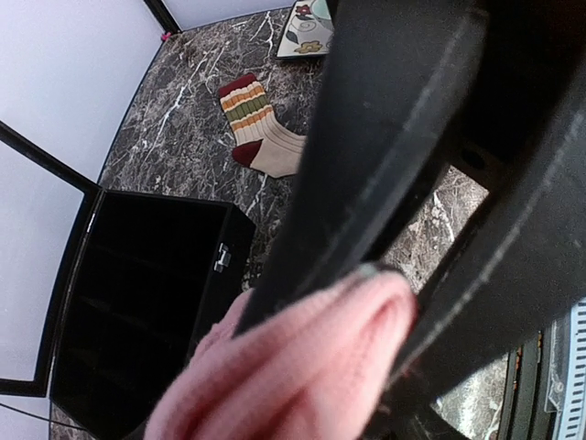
Looking at this photo, is point (63, 109) farther from the camera than point (96, 316)?
A. Yes
B. No
-> A
Estimate the camera's range to point (249, 113).
A. 20 inches
B. 39 inches
-> A
Under 26 inches from the camera, point (149, 178)?
A. No
B. Yes
-> B
From this vantage point, how far off is point (109, 102)?
A. 24 inches
B. 39 inches
C. 14 inches
D. 9 inches
-> A
Straight-line distance, point (249, 113) to point (99, 248)?
A. 27 inches
B. 6 inches
C. 13 inches
-> C
Give me the range from the camera to point (79, 271).
A. 16 inches
B. 8 inches
C. 4 inches
-> A
Camera distance of point (99, 248)?
A. 35 inches
B. 8 inches
C. 17 inches
D. 74 inches
-> C
